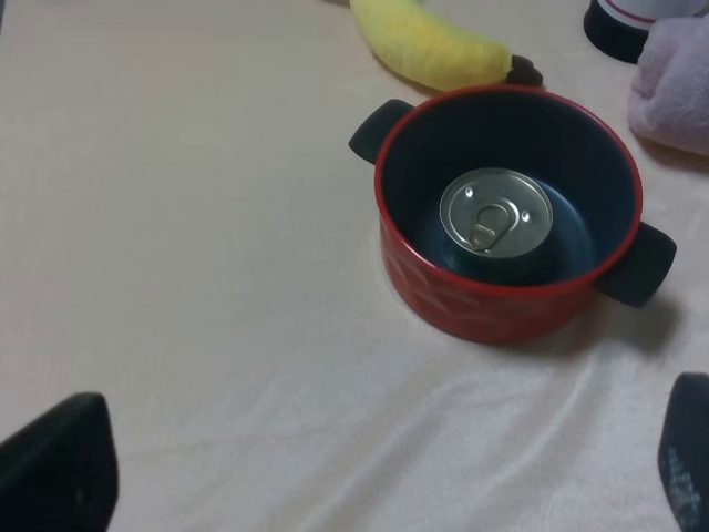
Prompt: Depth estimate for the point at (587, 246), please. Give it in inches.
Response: 16.6 in

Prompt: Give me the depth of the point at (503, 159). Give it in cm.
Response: 45.5 cm

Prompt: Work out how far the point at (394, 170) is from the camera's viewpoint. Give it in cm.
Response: 40.8 cm

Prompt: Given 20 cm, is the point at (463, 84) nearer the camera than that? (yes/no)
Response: No

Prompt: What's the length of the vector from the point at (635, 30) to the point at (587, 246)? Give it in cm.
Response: 18.3 cm

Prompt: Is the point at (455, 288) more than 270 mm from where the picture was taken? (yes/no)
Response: Yes

